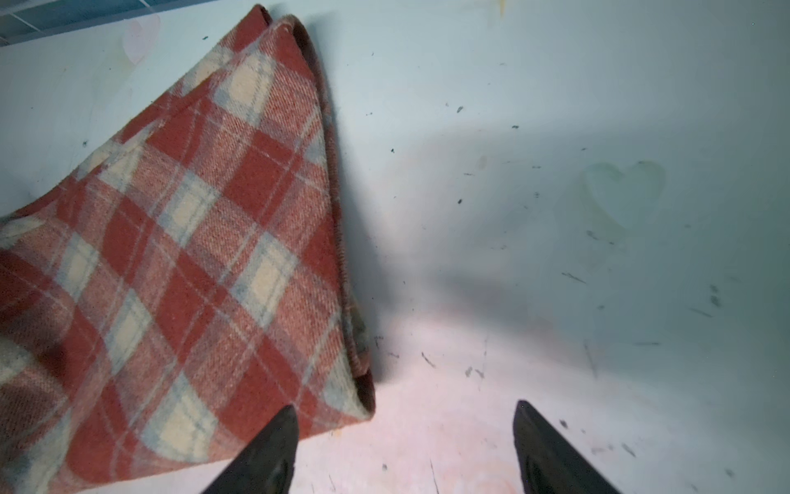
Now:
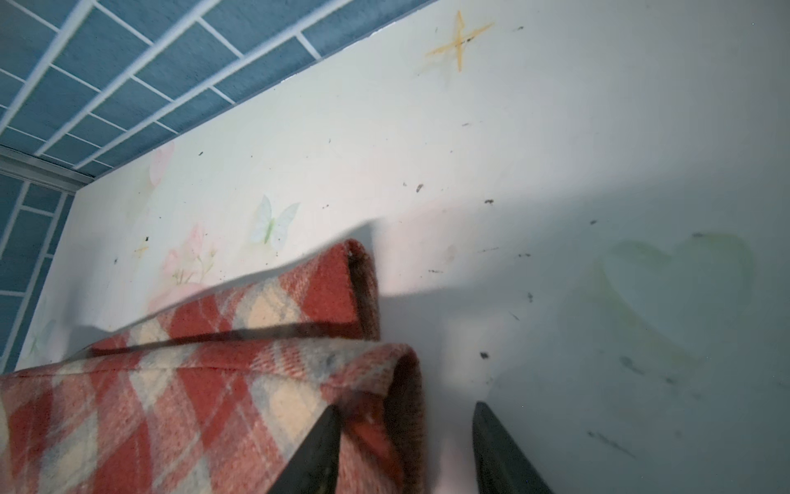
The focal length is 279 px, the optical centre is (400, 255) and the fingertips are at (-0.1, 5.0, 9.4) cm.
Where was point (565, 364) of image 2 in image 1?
[554, 234]
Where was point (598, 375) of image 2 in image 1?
[572, 240]
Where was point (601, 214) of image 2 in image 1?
[589, 144]
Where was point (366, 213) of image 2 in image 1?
[412, 125]
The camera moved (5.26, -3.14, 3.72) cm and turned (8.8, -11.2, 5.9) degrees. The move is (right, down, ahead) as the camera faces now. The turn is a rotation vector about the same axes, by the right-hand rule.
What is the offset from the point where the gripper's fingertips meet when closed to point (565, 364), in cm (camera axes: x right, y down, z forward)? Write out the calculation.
In image 1: (554, 234)
Lens distortion: small, but non-square pixels can throw off triangulation
Depth ~ 9.0 cm
Right of the camera ~ 5.3 cm
Down from the camera ~ 3.3 cm
From the fingertips = (right, down, depth) - fingertips = (5.3, 3.3, 9.0) - (-0.1, 5.0, 9.4) = (5.4, -1.7, -0.4) cm
Would closing now pinch that exact spot? no
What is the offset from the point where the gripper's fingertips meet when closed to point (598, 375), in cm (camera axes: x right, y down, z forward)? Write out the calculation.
In image 1: (572, 240)
Lens distortion: small
Corrected for the turn = (572, 240) rotated by (-8.8, 11.2, -5.9) degrees = (658, 260)
Shift in y = 260 - 375 = -115 px
Pixels from centre = 260 - 255 = 5 px
Depth = (focal length * move down - pixels from centre * move ahead) / shift = (279 * (-3.14) - 5 * 3.72) / (-115) = (-876.06 - 18.6) / (-115) = -894.66 / (-115) = 7.8 cm
Right of the camera ~ 5.5 cm
Down from the camera ~ 3.1 cm
From the fingertips = (right, down, depth) - fingertips = (5.5, 3.1, 7.8) - (-0.1, 5.0, 9.4) = (5.6, -1.9, -1.6) cm
Would closing now pinch that exact spot? no
